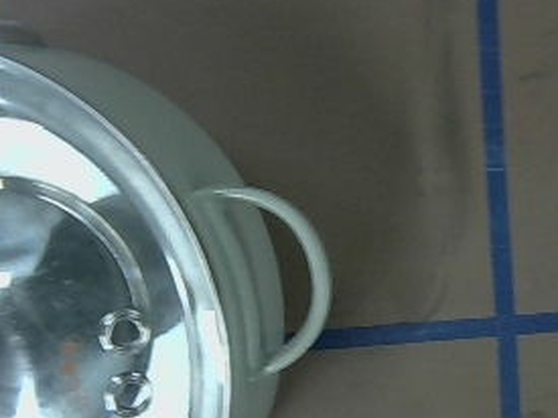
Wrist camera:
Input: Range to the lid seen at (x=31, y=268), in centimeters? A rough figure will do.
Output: 40 cm.
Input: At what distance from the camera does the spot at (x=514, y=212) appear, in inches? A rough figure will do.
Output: 17 in.
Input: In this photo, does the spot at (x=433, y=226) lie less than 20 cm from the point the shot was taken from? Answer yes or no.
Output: No.
